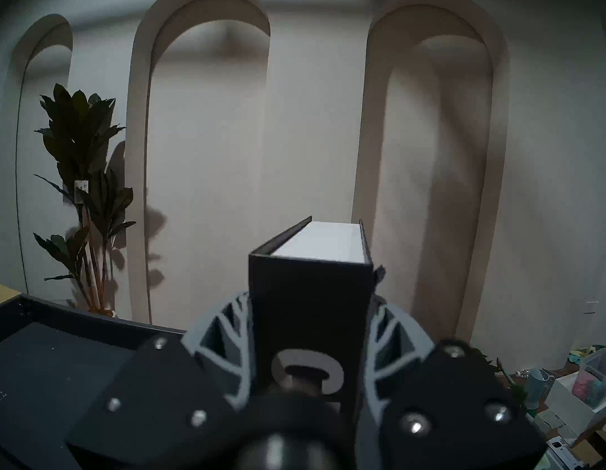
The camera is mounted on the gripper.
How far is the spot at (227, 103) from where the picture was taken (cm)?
Approximately 151.9 cm.
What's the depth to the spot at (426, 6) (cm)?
Its depth is about 131.3 cm.
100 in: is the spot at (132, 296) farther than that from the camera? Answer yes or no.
No.
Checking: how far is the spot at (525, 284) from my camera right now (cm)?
141.0 cm from the camera.
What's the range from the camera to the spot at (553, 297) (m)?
Maybe 1.413 m.
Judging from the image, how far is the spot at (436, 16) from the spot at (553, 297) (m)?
I'd say 1.818 m.
